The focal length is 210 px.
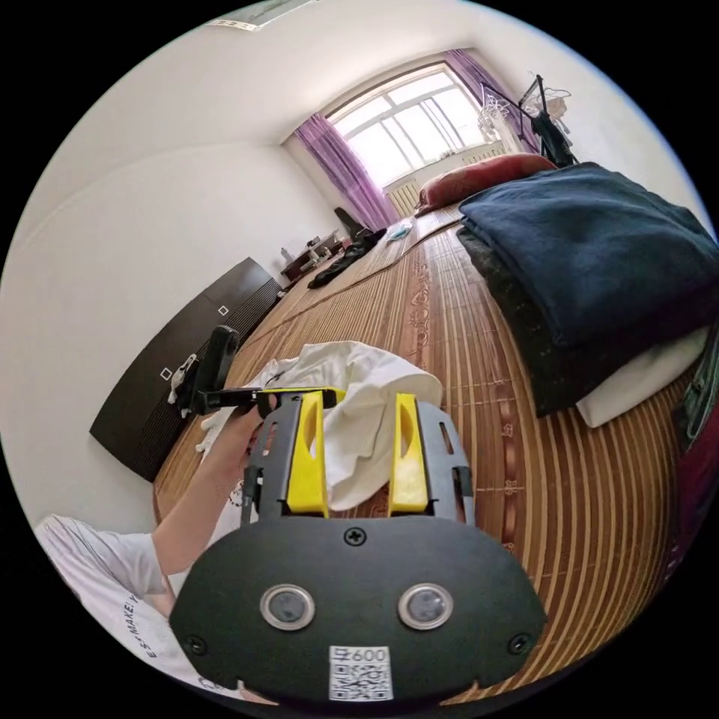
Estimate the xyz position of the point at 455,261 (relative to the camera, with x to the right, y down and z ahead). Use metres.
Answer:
(0.195, -0.223, 0.379)

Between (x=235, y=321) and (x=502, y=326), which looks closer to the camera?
(x=502, y=326)

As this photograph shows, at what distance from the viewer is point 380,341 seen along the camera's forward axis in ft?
1.192

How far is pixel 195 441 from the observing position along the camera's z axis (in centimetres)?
68.3

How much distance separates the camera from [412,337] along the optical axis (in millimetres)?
311

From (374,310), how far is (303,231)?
9.550 ft

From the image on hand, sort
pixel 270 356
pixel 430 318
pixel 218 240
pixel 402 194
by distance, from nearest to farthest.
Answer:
pixel 430 318, pixel 270 356, pixel 218 240, pixel 402 194

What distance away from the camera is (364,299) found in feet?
1.745

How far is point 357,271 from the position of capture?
2.611ft

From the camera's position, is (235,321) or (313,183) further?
(313,183)

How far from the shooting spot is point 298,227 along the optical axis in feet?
8.206

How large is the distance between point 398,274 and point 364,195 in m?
3.543

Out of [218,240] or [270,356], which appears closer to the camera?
[270,356]

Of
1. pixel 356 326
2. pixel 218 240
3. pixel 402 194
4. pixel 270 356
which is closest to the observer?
pixel 356 326

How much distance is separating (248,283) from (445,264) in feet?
6.591

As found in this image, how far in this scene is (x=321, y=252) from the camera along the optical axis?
2.191m

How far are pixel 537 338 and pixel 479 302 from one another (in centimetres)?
14.8

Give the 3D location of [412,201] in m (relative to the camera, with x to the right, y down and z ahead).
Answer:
(0.857, -2.817, 2.859)

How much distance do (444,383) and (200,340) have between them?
1801 millimetres

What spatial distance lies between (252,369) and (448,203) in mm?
1113

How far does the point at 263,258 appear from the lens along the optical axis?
2.021m

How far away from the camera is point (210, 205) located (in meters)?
1.515

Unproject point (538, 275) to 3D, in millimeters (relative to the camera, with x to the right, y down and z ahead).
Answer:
(137, -72, 119)
